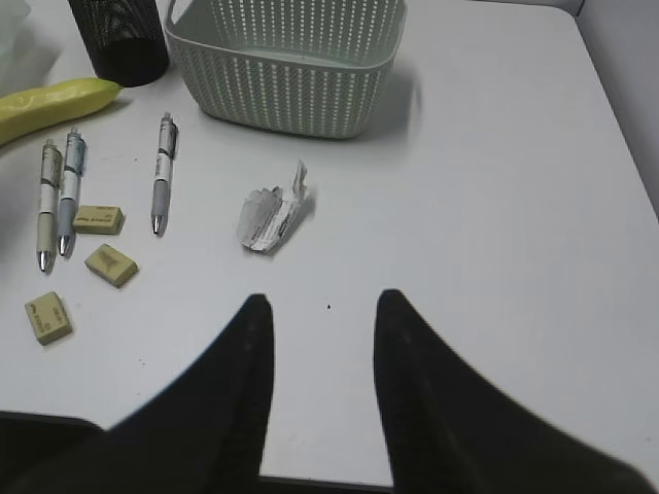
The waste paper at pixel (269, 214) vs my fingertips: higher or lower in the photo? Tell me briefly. The waste paper at pixel (269, 214) is higher in the photo.
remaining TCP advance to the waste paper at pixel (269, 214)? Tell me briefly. Looks like 10.8 in.
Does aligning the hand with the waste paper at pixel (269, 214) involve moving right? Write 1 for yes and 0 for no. 0
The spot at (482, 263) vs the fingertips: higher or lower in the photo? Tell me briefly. In the photo, the spot at (482, 263) appears higher than the fingertips.
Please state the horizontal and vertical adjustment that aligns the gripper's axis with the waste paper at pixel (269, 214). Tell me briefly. Shift 1.6 in left and 3.3 in down.
